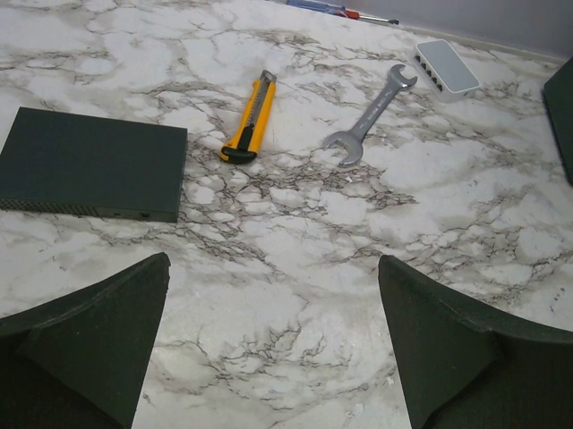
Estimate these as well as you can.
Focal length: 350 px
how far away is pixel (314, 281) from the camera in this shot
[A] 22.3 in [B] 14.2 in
B

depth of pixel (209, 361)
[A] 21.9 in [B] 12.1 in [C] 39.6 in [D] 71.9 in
B

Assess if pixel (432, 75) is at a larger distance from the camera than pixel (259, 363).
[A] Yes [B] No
A

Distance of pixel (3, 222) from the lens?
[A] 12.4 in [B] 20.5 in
A

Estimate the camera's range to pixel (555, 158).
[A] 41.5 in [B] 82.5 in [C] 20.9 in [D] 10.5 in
C

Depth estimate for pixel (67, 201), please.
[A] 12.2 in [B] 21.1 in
A

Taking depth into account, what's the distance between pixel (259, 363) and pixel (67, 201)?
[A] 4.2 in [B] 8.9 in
B

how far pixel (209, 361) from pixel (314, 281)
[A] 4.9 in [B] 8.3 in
A

